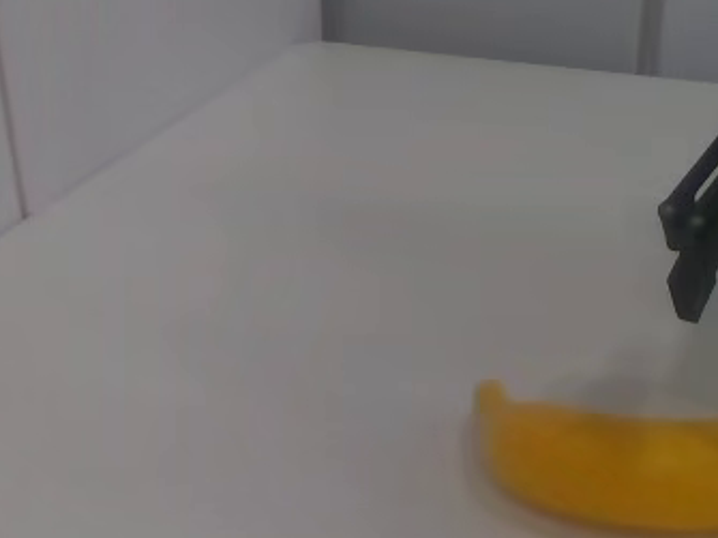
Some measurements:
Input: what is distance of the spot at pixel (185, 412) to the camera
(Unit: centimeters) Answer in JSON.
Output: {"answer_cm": 51.1}
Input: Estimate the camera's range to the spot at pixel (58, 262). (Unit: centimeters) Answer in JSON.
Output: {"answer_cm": 63.0}
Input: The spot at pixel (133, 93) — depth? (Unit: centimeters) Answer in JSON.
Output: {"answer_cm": 73.0}
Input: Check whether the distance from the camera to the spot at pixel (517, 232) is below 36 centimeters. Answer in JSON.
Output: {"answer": false}
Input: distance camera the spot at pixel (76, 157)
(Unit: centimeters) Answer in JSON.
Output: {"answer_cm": 69.0}
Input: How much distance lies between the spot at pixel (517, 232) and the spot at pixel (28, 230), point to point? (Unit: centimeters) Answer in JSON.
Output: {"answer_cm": 24.0}
